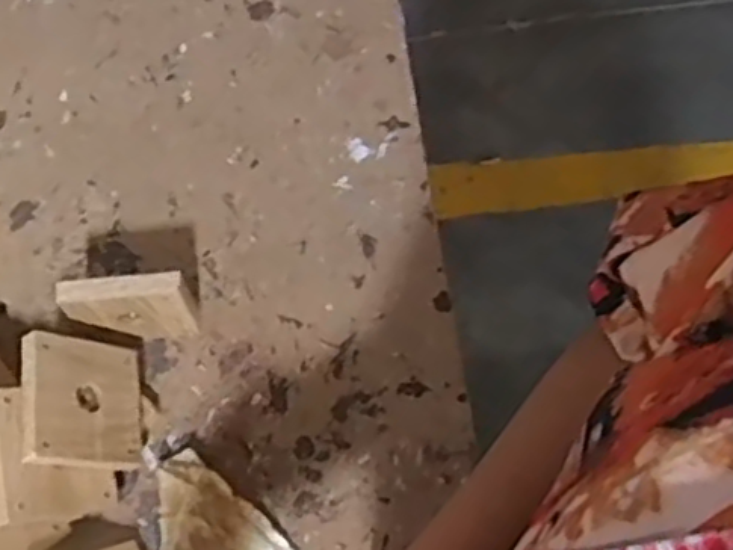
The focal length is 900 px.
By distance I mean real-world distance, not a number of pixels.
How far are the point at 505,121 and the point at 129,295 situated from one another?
1.407 metres

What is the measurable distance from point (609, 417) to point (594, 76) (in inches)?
66.78

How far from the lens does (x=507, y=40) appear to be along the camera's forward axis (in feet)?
6.125

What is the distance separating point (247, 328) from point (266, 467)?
4.21 inches

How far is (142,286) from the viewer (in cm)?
59.2

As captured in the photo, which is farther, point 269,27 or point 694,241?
point 269,27

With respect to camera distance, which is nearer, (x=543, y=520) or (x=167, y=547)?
(x=543, y=520)

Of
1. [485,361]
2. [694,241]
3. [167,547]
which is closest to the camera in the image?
[694,241]

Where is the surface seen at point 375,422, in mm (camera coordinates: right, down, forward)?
(6, 104, 633)

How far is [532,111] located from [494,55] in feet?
0.459

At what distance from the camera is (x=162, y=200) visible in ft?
2.358

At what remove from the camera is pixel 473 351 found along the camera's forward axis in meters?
1.511

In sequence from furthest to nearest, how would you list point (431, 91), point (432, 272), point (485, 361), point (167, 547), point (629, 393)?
point (431, 91) → point (485, 361) → point (432, 272) → point (167, 547) → point (629, 393)

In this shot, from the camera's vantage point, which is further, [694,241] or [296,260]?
[296,260]

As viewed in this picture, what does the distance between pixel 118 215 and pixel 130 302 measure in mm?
133

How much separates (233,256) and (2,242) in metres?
0.183

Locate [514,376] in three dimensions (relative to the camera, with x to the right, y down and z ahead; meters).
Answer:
(0.243, 0.168, 1.487)

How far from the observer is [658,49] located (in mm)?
1886

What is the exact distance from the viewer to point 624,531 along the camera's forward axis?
26.6 centimetres

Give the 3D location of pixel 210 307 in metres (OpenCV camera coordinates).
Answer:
(-0.118, 0.025, 0.675)

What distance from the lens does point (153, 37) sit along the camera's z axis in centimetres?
78.2

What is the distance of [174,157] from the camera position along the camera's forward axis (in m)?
0.733

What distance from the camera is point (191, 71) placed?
2.505ft
